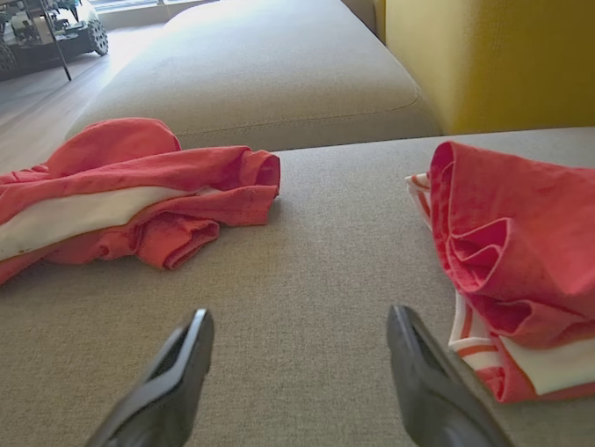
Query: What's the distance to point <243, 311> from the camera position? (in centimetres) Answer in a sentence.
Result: Along the camera's viewing axis, point <243, 311> is 22.9 centimeters out.
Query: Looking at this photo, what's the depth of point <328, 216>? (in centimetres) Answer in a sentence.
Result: In camera coordinates, point <328, 216> has a depth of 29.4 centimeters.
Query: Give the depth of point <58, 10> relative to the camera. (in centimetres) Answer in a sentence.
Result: Looking through the camera, point <58, 10> is about 226.8 centimeters away.
